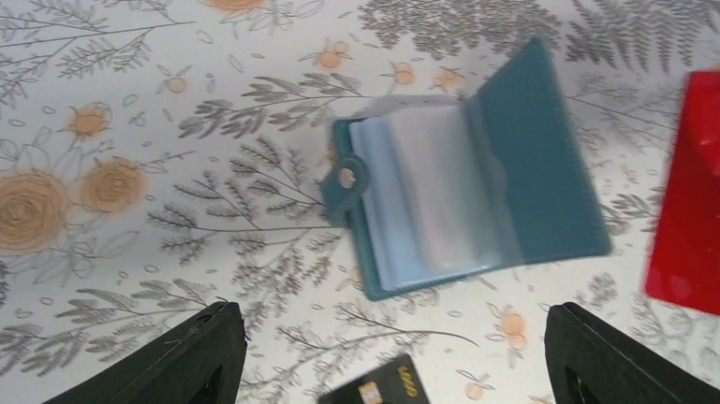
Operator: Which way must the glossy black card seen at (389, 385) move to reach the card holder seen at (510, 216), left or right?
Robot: Right
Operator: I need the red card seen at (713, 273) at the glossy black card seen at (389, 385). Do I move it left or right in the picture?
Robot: Left
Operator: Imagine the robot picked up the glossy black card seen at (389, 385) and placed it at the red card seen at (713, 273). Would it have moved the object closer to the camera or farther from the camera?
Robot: Closer
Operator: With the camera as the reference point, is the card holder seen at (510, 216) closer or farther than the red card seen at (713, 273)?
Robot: Farther
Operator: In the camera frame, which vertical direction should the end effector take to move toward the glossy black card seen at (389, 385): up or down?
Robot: Down
